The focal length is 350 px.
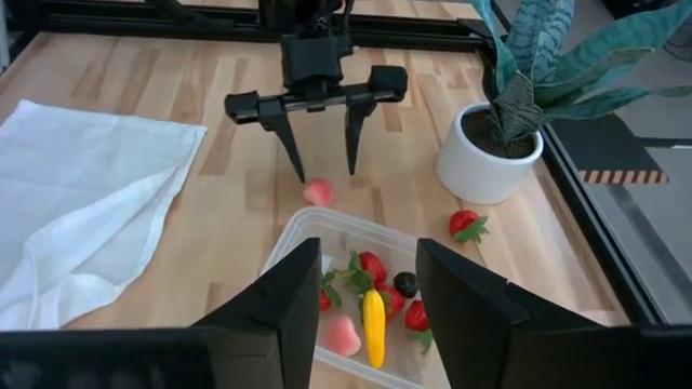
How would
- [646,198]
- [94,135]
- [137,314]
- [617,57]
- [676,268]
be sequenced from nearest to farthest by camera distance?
[617,57]
[137,314]
[94,135]
[676,268]
[646,198]

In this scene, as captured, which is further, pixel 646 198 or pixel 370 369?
pixel 646 198

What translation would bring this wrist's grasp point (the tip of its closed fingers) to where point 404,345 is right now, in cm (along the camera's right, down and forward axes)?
(4.3, 11.5, 20.0)

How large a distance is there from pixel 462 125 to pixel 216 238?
0.968 ft

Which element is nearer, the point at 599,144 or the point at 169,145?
the point at 169,145

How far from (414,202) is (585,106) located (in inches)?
7.37

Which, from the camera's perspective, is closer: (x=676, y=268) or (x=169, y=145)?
(x=169, y=145)

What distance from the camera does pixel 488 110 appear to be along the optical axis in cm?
42.0

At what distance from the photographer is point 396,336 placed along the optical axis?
312 mm

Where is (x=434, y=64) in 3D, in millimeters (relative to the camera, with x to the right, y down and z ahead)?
(151, -217, 588)

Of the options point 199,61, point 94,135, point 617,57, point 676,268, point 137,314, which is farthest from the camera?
point 676,268

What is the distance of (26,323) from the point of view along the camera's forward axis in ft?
0.91

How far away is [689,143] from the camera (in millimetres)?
2054

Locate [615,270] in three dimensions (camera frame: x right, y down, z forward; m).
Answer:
(0.282, 0.080, 0.362)

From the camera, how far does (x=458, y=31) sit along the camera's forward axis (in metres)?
0.64

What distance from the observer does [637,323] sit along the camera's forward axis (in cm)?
33.7

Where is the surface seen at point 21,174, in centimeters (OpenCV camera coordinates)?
(-34.7, -2.1, 37.4)

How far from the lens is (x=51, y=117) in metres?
0.43

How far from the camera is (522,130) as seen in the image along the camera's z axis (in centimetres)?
35.1

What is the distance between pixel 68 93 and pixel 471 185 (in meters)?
0.53

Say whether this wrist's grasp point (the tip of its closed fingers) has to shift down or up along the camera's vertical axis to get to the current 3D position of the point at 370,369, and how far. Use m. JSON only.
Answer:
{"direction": "down", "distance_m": 0.106}

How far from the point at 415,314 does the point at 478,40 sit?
0.53 meters

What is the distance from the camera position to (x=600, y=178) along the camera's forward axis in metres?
1.76

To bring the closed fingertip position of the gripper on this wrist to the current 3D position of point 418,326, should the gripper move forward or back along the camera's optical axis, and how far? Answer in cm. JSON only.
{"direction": "forward", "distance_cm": 18.6}

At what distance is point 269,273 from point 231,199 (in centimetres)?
32.6

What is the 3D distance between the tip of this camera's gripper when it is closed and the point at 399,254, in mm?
224

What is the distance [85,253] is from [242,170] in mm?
171
